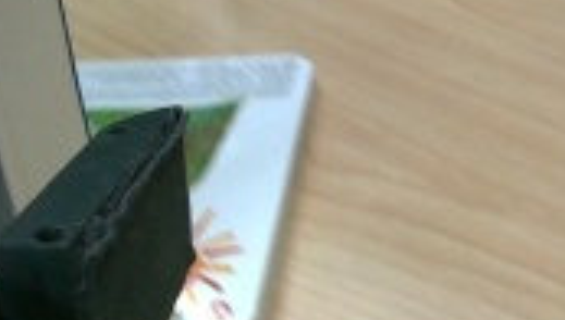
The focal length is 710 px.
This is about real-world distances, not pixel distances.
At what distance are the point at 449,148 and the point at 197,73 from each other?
0.106 m

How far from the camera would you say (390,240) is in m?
0.218

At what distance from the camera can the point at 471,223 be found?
215 mm

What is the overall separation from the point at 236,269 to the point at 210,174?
0.139 feet

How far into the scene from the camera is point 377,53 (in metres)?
0.286

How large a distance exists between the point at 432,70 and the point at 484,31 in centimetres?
3.1

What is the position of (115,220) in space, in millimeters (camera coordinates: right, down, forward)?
(-17, 6, 76)

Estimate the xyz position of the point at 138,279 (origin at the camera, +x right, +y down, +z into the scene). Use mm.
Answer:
(-16, 13, 82)

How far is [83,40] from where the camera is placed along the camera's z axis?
0.347 m

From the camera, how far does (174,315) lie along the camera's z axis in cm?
20.5

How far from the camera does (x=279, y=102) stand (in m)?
0.261

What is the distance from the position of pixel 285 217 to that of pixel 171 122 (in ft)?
0.469

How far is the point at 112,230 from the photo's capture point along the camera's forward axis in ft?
0.246

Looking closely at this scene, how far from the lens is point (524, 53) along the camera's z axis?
0.866 feet

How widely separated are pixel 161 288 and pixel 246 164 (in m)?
0.152

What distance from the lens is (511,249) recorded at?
0.204 meters

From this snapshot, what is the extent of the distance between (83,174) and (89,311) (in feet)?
0.059

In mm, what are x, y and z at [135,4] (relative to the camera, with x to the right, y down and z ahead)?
(-73, -79, 362)
